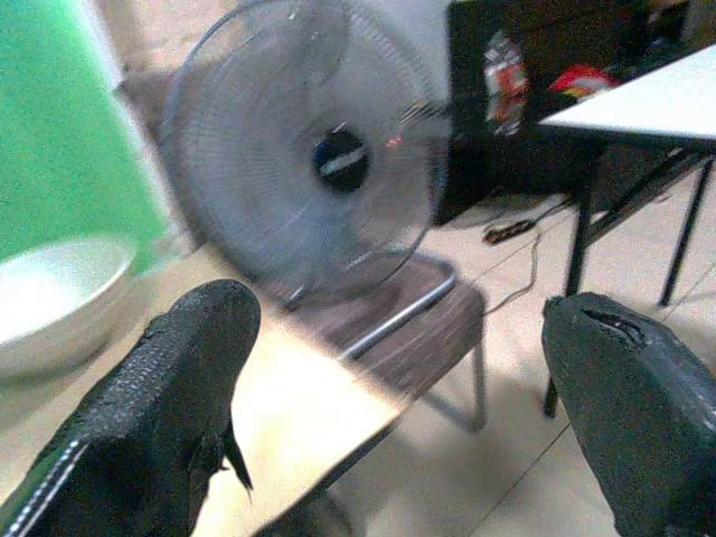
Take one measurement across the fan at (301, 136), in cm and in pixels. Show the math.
Physical span ≈ 43.4 cm
Edges: (194, 49), (422, 235)
Apparent span = √((422 - 194)² + (235 - 49)²) = 294 px
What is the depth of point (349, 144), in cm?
63.0
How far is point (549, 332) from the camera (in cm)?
9.9
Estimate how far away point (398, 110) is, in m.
0.671
